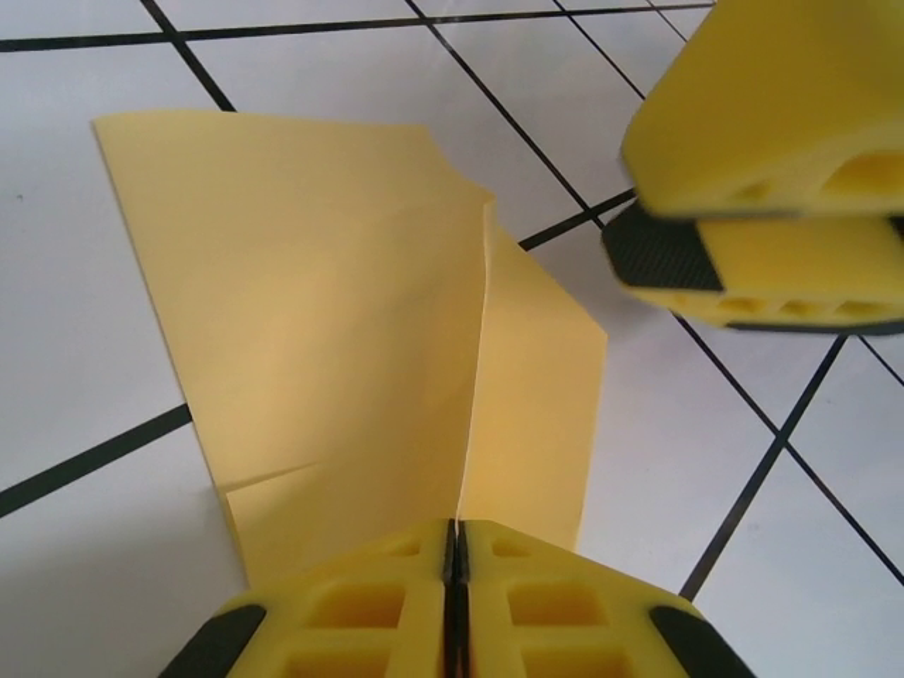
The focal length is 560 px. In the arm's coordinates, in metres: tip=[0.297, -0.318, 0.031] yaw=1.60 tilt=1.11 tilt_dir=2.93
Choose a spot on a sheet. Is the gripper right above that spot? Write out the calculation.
Sheet: at (339, 312)
Where the gripper would land: (406, 572)
Offset right in the image: about -0.021 m
Offset up in the image: about 0.057 m
Image right, in the arm's axes = (cos(yaw), sin(yaw)) = (cos(1.60), sin(1.60)) = (-0.029, 1.000)
Image up, in the arm's axes = (-sin(yaw), cos(yaw)) = (-1.000, -0.029)
Move = offset right * image right + offset up * image up = -0.021 * (-0.029, 1.000) + 0.057 * (-1.000, -0.029) = (-0.056, -0.023) m
Target = tip + move = (0.297, -0.318) + (-0.056, -0.023) = (0.241, -0.341) m
Distance to move = sqrt((-0.056)^2 + (-0.023)^2) = 0.061 m
Lined up (within 0.02 m)? 0.061 >= 0.02, so no
